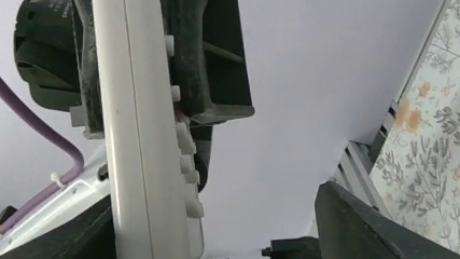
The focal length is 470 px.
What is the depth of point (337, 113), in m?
0.712
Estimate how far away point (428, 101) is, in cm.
53.4
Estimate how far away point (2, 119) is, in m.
0.704
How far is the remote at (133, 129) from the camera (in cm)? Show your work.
Real size ≈ 1.6 cm
Endpoints: (105, 132), (175, 125)
Size in pixels = sqrt((175 - 105)^2 + (132 - 125)^2) = 70 px
Depth = focal length * real size / size in pixels = 470 * 1.6 / 70 = 10.7 cm
